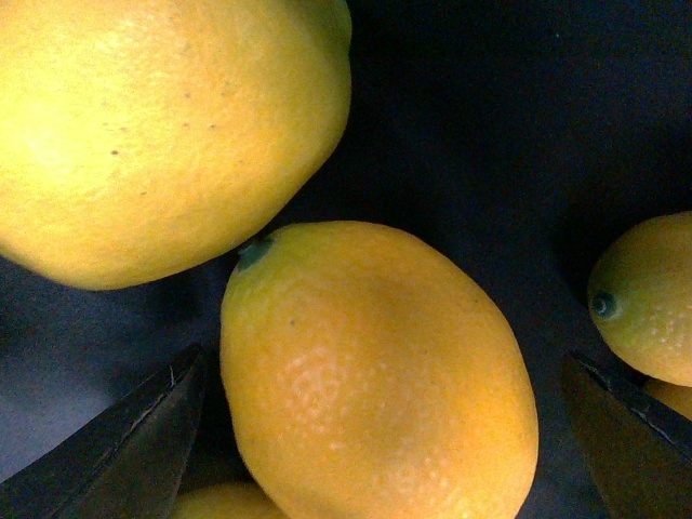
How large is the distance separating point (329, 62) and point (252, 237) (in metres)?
0.038

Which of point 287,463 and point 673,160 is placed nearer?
point 287,463

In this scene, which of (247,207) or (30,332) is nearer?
(247,207)

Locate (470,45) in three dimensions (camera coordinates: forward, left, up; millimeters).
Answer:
(129, -38, 66)

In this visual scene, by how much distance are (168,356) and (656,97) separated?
19.3 cm

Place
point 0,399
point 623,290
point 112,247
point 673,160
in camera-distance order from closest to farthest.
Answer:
point 112,247, point 0,399, point 623,290, point 673,160

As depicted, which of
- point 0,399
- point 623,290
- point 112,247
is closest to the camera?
point 112,247

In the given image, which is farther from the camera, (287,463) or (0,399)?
(0,399)

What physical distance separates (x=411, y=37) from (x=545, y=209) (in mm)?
74

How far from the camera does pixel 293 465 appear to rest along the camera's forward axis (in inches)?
2.87

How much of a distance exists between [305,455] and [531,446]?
4.6 cm

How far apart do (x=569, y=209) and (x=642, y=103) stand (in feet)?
0.168

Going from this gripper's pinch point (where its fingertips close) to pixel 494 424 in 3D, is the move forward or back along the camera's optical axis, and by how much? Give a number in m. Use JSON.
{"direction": "back", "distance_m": 0.023}

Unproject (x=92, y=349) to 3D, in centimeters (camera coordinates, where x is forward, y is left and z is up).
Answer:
(10.6, 6.3, -2.1)

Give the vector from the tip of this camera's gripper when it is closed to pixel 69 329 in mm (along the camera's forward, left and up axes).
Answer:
(3, 75, 7)

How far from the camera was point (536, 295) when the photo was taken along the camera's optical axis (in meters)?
0.155

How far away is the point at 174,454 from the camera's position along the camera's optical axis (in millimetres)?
85

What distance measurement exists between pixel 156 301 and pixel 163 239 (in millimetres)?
48

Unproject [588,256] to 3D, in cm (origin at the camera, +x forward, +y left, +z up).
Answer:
(16.2, -9.2, 0.3)

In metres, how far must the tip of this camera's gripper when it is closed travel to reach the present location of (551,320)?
0.091

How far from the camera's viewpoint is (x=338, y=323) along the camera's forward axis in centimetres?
7.3

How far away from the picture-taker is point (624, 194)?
0.164 meters

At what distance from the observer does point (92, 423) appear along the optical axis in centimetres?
7.2

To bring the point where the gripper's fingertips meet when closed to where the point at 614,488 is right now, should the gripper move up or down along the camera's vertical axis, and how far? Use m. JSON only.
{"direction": "down", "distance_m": 0.021}

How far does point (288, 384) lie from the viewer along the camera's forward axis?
0.237 ft

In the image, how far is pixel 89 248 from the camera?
0.065m

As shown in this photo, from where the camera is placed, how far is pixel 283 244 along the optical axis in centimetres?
8.3
